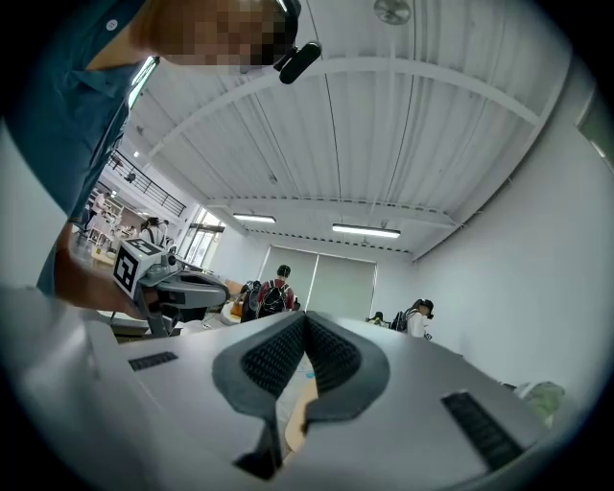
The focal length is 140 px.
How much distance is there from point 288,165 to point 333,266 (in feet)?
9.985

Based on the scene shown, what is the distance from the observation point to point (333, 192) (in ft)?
7.262

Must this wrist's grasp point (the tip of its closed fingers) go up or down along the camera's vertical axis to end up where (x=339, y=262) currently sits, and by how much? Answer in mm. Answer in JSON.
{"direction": "down", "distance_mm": 493}

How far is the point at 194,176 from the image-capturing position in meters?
2.462

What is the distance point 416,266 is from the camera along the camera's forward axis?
3.215 metres

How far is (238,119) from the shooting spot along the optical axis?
127.3 cm

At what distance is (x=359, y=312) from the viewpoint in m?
3.564

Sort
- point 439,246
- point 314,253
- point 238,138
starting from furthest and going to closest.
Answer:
point 314,253 > point 439,246 > point 238,138

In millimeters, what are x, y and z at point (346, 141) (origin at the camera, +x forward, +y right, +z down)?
(1363, 399, -1116)

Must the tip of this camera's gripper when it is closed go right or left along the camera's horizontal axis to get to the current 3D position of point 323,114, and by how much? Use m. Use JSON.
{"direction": "right", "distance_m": 0.140}

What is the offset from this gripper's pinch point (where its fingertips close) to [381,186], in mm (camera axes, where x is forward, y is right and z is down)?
(1709, 994, -847)

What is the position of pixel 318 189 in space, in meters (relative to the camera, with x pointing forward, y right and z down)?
(2.231, 0.126, -0.870)

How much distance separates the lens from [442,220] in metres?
1.779

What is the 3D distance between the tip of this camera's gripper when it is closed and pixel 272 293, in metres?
1.682

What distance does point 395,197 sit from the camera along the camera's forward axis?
6.205ft

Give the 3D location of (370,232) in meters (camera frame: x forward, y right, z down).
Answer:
(2.340, 1.026, -0.188)

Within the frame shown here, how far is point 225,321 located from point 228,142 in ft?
12.061

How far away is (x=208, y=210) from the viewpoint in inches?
136.61

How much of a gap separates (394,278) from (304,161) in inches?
139.27

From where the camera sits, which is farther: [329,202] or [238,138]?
[329,202]

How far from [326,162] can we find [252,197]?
1.839 metres

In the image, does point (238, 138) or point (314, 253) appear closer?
point (238, 138)

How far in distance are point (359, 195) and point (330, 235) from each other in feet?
5.763

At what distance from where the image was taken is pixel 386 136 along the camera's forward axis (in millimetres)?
1161

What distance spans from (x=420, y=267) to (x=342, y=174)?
2.942m

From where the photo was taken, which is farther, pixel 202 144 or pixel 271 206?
pixel 271 206

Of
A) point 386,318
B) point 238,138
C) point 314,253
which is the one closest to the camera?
point 238,138
